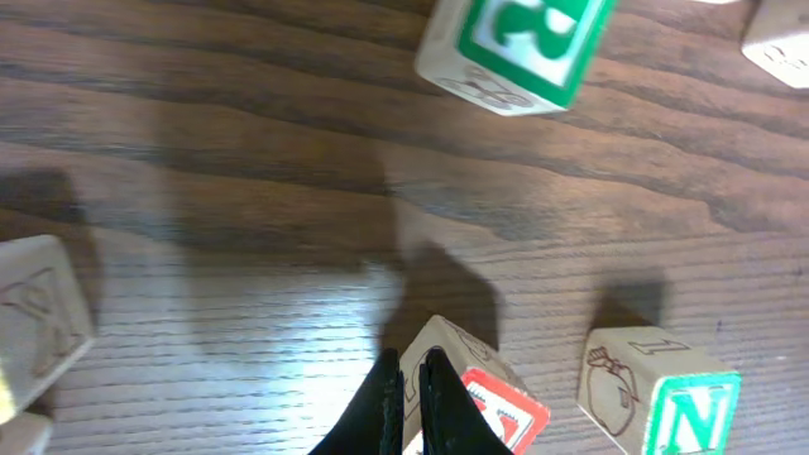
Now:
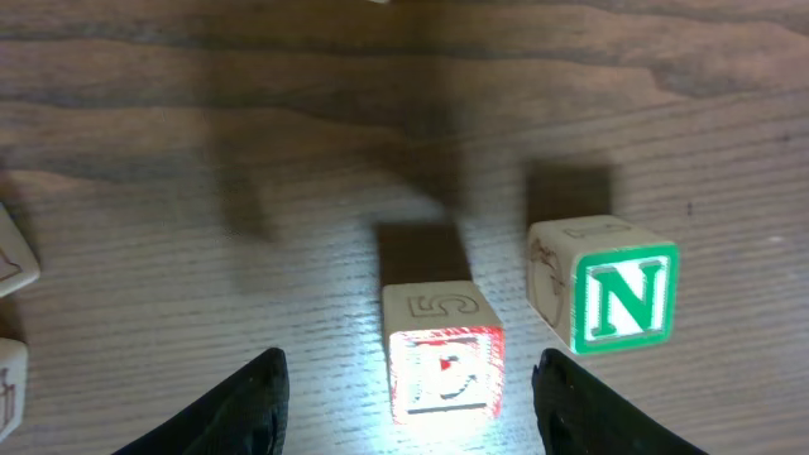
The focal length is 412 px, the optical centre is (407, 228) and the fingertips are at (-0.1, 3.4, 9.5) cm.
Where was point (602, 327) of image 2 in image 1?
[669, 445]
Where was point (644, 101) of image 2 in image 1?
[698, 229]
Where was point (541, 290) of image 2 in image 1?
[601, 396]
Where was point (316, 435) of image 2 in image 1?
out of view
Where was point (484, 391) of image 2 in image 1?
out of view
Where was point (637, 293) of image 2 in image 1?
[703, 417]
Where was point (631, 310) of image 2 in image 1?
[696, 431]
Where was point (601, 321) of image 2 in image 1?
[669, 440]
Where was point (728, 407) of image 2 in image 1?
out of view
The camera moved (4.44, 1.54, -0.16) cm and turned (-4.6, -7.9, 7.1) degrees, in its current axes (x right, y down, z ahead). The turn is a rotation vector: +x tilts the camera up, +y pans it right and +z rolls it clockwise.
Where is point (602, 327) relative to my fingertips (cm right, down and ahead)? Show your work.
In image 1: (669, 445)
Lens distortion: small
Corrected for the turn = (669, 445) rotated by (4.6, 7.9, -7.1) degrees = (771, 386)
Parallax in x = 771 - 602 = 169 px
Pixels from centre = 771 - 407 = 364 px
Depth = (focal length * move right - pixels from centre * move ahead) / parallax = (412 * 4.44 - 364 * (-0.16)) / 169 = (1829.28 - (-58.24)) / 169 = 1887.52 / 169 = 11.2 cm
Right of the camera = (x - centre x) * depth / focal length = (602 - 407) * 11.2 / 412 = 5.3 cm
Down from the camera = (y - centre y) * depth / focal length = (327 - 228) * 11.2 / 412 = 2.7 cm
From the fingertips = (right, down, depth) - fingertips = (5.3, 2.7, 11.2) - (-0.1, 3.4, 9.5) = (5.4, -0.7, 1.7) cm
Between the fingers? no
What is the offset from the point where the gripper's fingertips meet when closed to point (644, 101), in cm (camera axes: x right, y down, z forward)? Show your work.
In image 1: (698, 229)
Lens distortion: small
Corrected for the turn = (698, 229) rotated by (4.6, 7.9, -7.1) degrees = (791, 150)
Parallax in x = 791 - 644 = 147 px
Pixels from centre = 791 - 407 = 384 px
Depth = (focal length * move right - pixels from centre * move ahead) / parallax = (412 * 4.44 - 384 * (-0.16)) / 147 = (1829.28 - (-61.44)) / 147 = 1890.72 / 147 = 12.9 cm
Right of the camera = (x - centre x) * depth / focal length = (644 - 407) * 12.9 / 412 = 7.4 cm
Down from the camera = (y - centre y) * depth / focal length = (101 - 228) * 12.9 / 412 = -4.0 cm
From the fingertips = (right, down, depth) - fingertips = (7.4, -4.0, 12.9) - (-0.1, 3.4, 9.5) = (7.5, -7.4, 3.4) cm
Between the fingers? no
